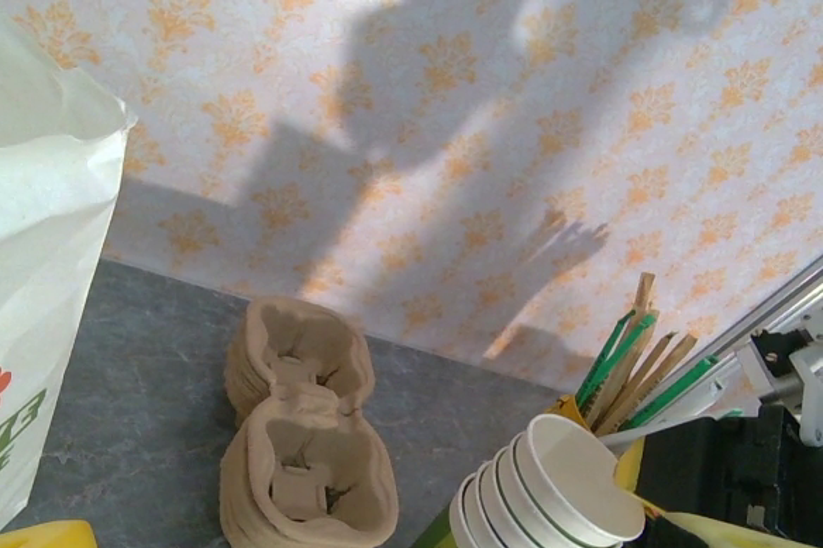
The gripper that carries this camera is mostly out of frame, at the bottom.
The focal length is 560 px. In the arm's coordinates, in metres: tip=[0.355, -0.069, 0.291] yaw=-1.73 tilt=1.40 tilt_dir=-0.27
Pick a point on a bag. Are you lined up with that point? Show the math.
Bag: pixel (13, 310)
Spot straight below the gripper: below the image
Error right in the image ≈ -0.093 m
Error up in the image ≈ 0.100 m
Image right, in the arm's axes = (cos(yaw), sin(yaw)) = (cos(-1.73), sin(-1.73)) = (-0.159, -0.987)
Image up, in the arm's axes = (-sin(yaw), cos(yaw)) = (0.987, -0.159)
Move = error right × image right + error up × image up = -0.093 × (-0.159, -0.987) + 0.100 × (0.987, -0.159) = (0.113, 0.076) m
New position = tip + move = (0.355, -0.069) + (0.113, 0.076) = (0.468, 0.007) m
Length of the move = √(0.113² + 0.076²) = 0.136 m
Lined up (within 0.02 m)? 0.136 ≥ 0.02, so no
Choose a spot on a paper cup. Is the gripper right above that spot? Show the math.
Paper cup: pixel (564, 465)
Spot straight below the gripper: below the image
Error right in the image ≈ 0.192 m
Error up in the image ≈ 0.163 m
Image right, in the arm's axes = (cos(yaw), sin(yaw)) = (cos(-1.73), sin(-1.73)) = (-0.159, -0.987)
Image up, in the arm's axes = (-sin(yaw), cos(yaw)) = (0.987, -0.159)
Move = error right × image right + error up × image up = 0.192 × (-0.159, -0.987) + 0.163 × (0.987, -0.159) = (0.130, -0.215) m
New position = tip + move = (0.355, -0.069) + (0.130, -0.215) = (0.485, -0.284) m
Length of the move = √(0.130² + (-0.215)²) = 0.251 m
Lined up (within 0.02 m)? 0.251 ≥ 0.02, so no
